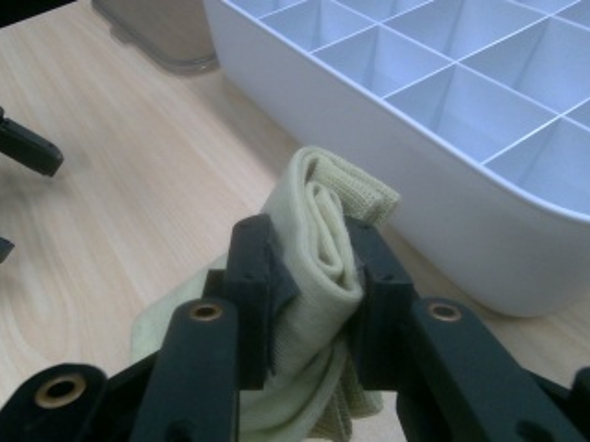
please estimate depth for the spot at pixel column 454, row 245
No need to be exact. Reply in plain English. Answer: The distance from the camera to the spot at pixel column 454, row 245 is 19 cm.
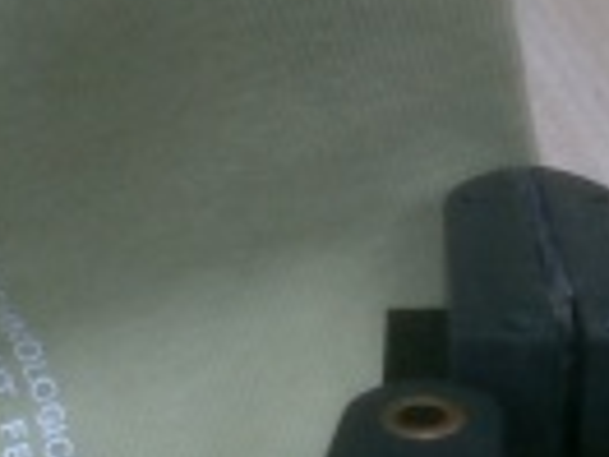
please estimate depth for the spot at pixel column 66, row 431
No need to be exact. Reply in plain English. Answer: The distance from the camera to the spot at pixel column 66, row 431 is 10 cm.
